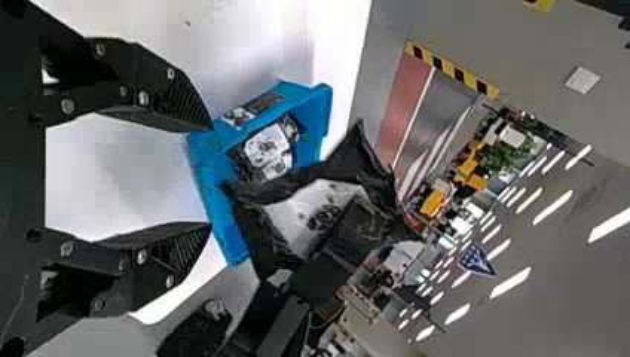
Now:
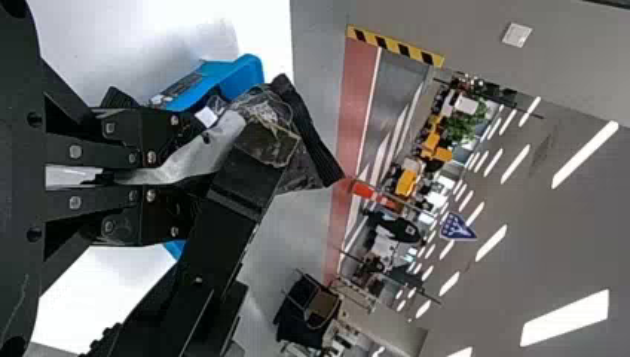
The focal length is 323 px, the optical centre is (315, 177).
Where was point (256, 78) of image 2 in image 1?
[325, 105]
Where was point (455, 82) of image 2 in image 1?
[504, 111]
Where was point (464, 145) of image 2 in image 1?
[501, 176]
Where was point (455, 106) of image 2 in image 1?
[500, 136]
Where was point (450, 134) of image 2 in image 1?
[489, 163]
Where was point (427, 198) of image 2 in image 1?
[451, 223]
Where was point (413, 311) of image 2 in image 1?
[415, 333]
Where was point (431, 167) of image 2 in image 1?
[462, 193]
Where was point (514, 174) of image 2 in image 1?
[550, 218]
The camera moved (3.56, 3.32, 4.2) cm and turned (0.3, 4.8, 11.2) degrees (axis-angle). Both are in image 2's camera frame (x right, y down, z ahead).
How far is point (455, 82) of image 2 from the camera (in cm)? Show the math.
In image 1: (504, 111)
Lens distortion: small
Corrected for the turn = (504, 111) rotated by (-0.3, -4.8, -11.2) degrees = (454, 84)
Shift in y = 84 - 82 = 2 px, too small to triangulate
Depth by eye ≈ 873.5 cm
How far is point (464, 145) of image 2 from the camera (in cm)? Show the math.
In image 1: (501, 176)
Lens distortion: small
Corrected for the turn = (501, 176) rotated by (-0.3, -4.8, -11.2) degrees = (463, 146)
Shift in x = 463 - 464 = -1 px, too small to triangulate
Depth by eye ≈ 948.3 cm
